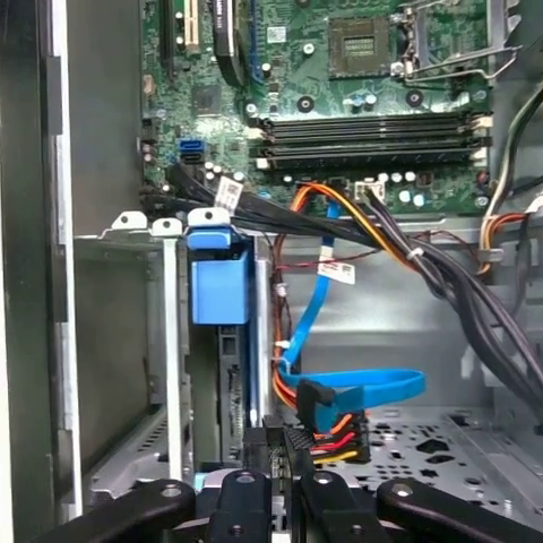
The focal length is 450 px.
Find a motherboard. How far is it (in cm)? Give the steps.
Location: (274, 95)
Edges: (144, 107), (490, 107)
Apparent span = 490 - 144 = 346 px
Real span ≈ 24.5 cm
Distance = focal length · real span / apparent span = 450 · 24.5 / 346 = 31.9 cm
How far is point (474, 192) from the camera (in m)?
0.308
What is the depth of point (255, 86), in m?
0.323
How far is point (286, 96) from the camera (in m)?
0.321
